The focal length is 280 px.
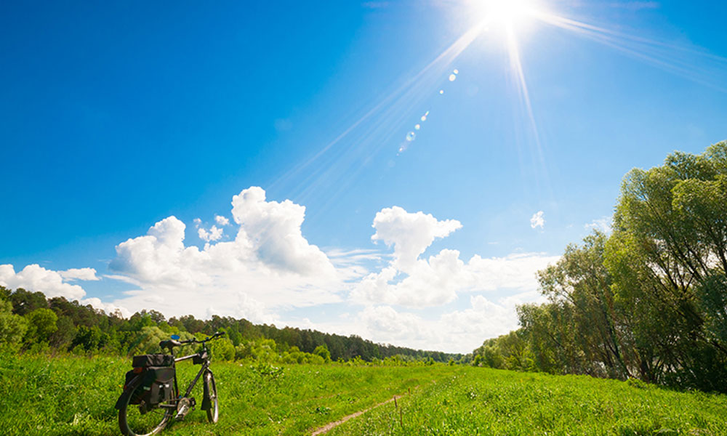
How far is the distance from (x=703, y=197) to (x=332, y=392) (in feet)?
91.4

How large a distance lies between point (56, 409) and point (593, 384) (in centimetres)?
2590

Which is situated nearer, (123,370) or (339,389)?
(123,370)

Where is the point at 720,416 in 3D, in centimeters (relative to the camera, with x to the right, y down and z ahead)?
(989, 548, 784)

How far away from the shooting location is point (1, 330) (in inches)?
1442

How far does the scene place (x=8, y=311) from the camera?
134ft

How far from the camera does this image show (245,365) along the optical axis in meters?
19.5

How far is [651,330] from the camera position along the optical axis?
24672 millimetres

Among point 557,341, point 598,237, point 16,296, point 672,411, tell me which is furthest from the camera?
point 16,296

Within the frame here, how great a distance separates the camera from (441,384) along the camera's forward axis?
22.5 meters

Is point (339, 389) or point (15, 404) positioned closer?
point (15, 404)

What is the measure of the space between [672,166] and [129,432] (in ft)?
121

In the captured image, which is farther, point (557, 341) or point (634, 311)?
point (557, 341)

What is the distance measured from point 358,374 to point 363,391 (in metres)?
6.88

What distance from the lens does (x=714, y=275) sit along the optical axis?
61.7ft

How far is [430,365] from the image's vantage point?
253 ft

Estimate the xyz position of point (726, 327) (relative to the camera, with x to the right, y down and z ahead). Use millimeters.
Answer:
(22267, 6709, 17375)

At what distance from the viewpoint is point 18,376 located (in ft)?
27.6

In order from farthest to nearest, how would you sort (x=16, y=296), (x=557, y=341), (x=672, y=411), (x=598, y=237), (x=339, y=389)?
(x=16, y=296), (x=557, y=341), (x=598, y=237), (x=339, y=389), (x=672, y=411)

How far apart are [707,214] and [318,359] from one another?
216 ft

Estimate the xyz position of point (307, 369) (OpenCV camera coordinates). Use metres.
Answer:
(-4.92, 13.41, 25.06)

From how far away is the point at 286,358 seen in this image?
56438 mm

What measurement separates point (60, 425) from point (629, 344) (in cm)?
4725
